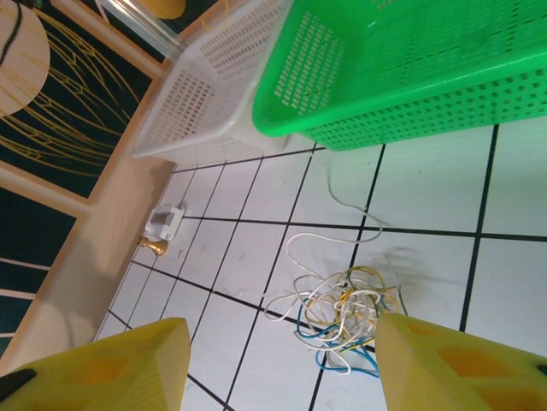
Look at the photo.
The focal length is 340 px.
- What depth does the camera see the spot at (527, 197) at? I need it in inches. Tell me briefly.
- Estimated at 9.1 inches.
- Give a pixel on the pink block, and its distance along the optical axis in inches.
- I'd need a view that shows the pink block, and this one doesn't.
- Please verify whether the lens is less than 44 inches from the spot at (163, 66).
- Yes
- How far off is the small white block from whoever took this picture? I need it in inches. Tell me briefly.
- The small white block sits about 22.7 inches away.
